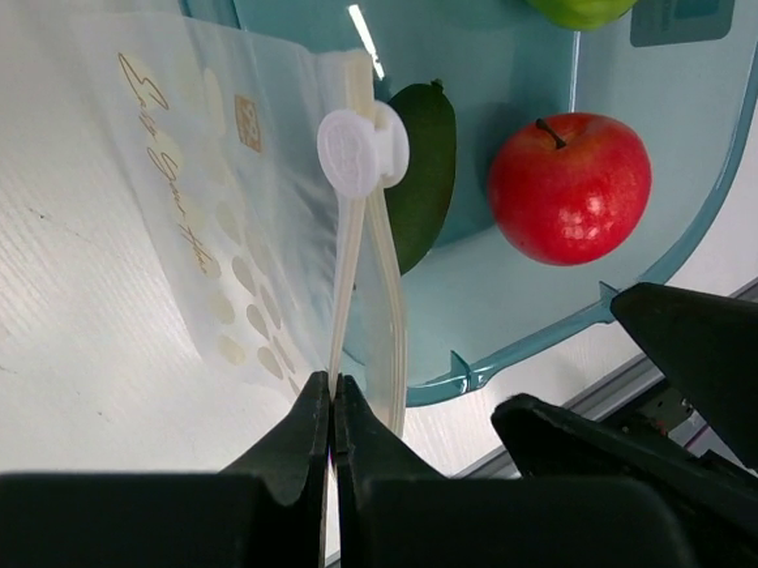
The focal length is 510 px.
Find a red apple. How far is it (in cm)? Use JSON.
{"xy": [570, 175], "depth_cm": 24.0}
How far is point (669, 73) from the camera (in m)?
0.26
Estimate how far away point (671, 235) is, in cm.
27.8
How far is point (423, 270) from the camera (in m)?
0.31
